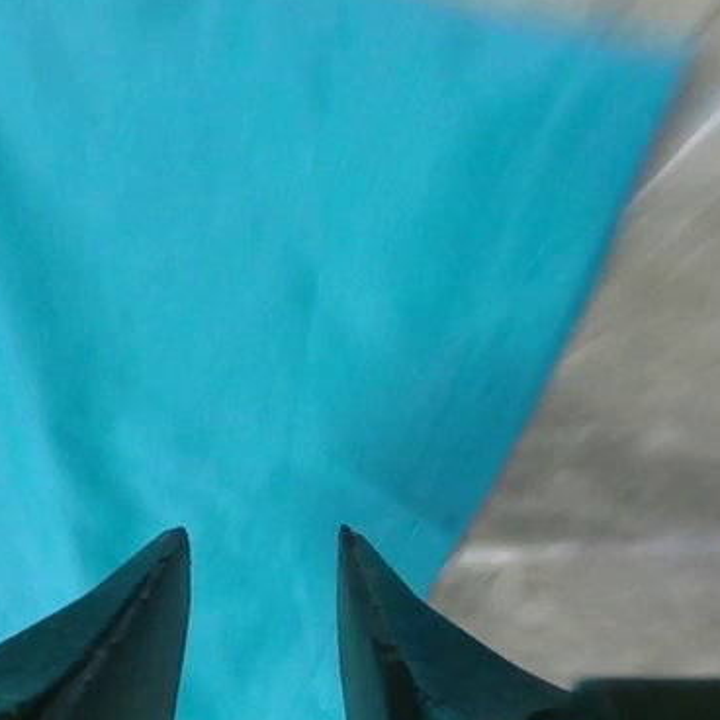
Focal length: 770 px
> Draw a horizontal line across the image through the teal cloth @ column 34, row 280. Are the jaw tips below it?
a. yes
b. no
a
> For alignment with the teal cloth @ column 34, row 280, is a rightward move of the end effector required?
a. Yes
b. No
b
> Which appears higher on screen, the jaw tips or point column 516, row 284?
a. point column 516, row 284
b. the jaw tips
a
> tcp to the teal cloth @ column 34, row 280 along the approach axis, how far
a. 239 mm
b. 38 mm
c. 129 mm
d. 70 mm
d
